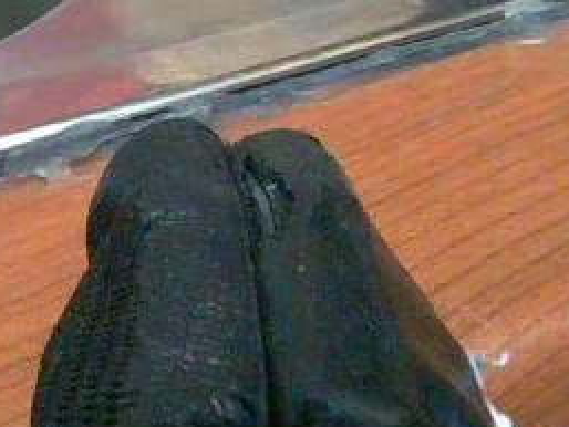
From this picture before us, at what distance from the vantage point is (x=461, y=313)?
0.130m

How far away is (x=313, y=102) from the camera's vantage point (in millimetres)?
155

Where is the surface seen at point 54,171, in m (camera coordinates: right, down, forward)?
(-0.035, -0.006, 0.136)

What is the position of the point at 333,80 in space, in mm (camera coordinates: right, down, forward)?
(9, -24, 160)

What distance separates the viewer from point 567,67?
0.170 m

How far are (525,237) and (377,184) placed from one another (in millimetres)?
23

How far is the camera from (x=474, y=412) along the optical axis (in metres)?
0.068

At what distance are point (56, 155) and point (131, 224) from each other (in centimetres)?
6.7

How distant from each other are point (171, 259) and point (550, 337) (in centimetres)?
7.7

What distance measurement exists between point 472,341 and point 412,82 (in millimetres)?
53

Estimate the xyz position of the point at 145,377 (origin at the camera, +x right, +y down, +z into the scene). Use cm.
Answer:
(-0.9, 1.1, 6.2)

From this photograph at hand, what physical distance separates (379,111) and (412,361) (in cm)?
9.3

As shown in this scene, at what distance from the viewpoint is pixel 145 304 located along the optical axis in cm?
6.6

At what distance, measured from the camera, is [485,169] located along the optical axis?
5.86 inches

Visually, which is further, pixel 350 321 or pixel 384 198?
pixel 384 198

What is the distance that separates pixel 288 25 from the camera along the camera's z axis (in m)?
0.162

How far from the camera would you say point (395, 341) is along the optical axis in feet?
0.220

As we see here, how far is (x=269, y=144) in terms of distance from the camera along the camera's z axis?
0.091 metres

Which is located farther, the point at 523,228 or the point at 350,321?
the point at 523,228
